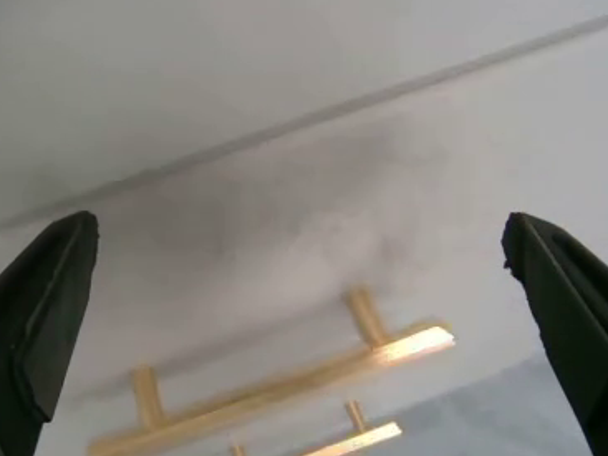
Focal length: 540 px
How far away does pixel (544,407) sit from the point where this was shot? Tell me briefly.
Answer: 23.4 in or so.
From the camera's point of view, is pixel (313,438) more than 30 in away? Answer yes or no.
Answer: no
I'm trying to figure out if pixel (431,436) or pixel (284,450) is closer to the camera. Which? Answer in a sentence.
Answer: It looks like pixel (284,450) is nearer.
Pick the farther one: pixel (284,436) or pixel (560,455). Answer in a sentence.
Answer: Pixel (560,455) is the farther one.
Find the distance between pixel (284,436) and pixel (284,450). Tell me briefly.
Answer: Roughly 1.3 in.
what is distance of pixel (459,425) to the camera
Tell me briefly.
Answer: About 23.5 in from the camera.
